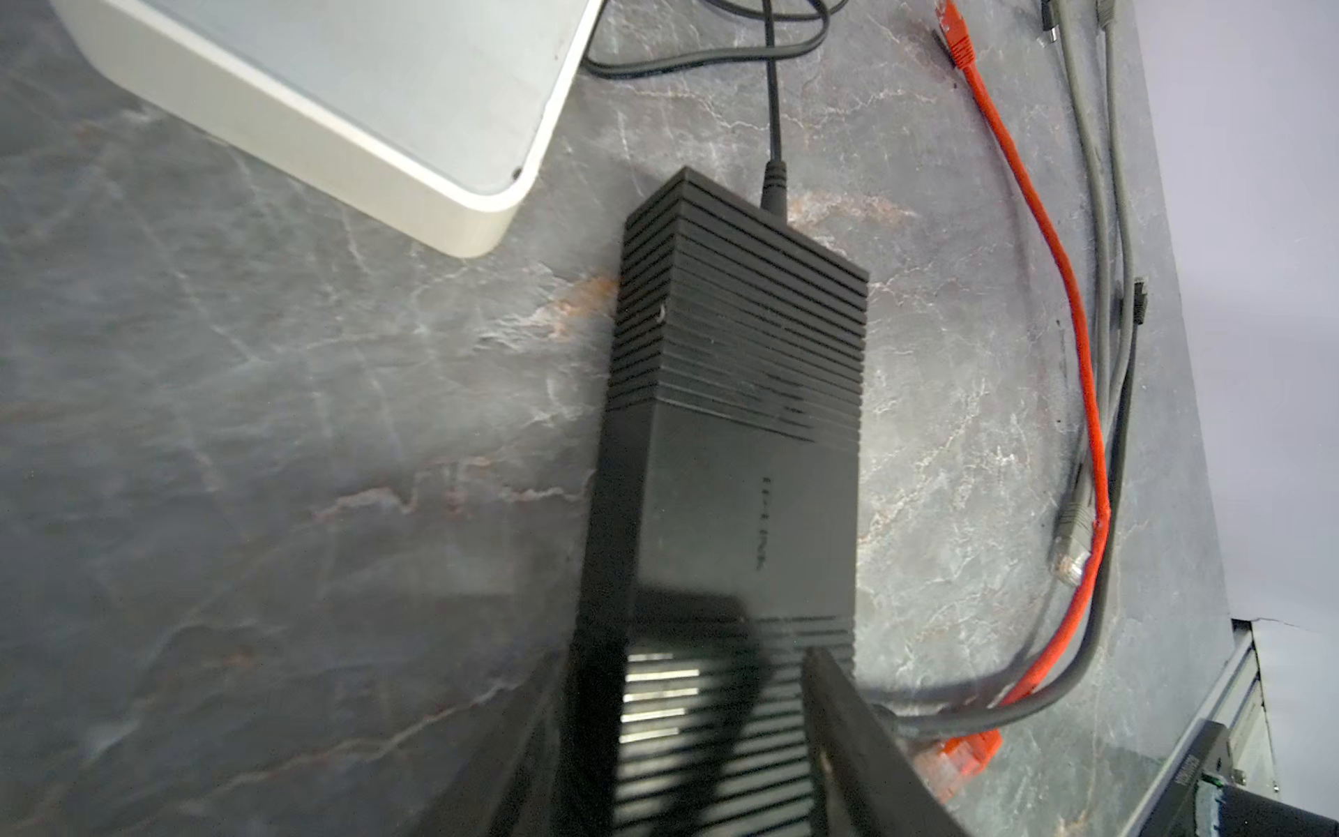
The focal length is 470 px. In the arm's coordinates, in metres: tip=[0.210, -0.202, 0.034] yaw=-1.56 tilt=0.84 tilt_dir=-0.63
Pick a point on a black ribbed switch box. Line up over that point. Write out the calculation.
Black ribbed switch box: at (718, 573)
Going straight down, the gripper lands at: (673, 684)
Gap right in the picture ≈ 0.008 m
Gap up in the picture ≈ 0.020 m
Picture right, in the arm's axes = (cos(yaw), sin(yaw)) = (cos(-1.56), sin(-1.56)) = (0.011, -1.000)
Picture up, in the arm's axes = (-sin(yaw), cos(yaw)) = (1.000, 0.011)
Move = gap right · picture right + gap up · picture up = 0.008 · (0.011, -1.000) + 0.020 · (1.000, 0.011) = (0.020, -0.008) m
Goal = tip + move = (0.210, -0.202) + (0.020, -0.008) = (0.230, -0.210) m
Distance to move = √(0.020² + (-0.008)²) = 0.022 m
Lined up to begin with (within 0.02 m)? 0.022 ≥ 0.02, so no
